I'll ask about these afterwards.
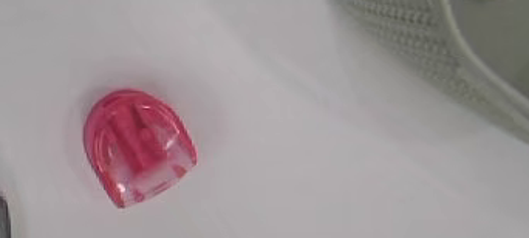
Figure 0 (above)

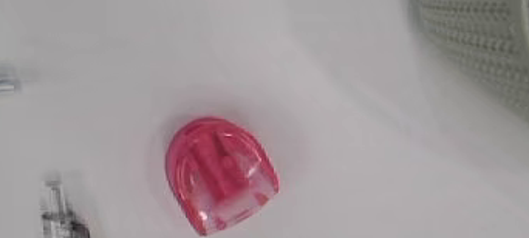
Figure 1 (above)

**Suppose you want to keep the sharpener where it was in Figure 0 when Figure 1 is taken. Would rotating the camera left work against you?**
yes

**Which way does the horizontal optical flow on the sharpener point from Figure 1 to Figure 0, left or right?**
left

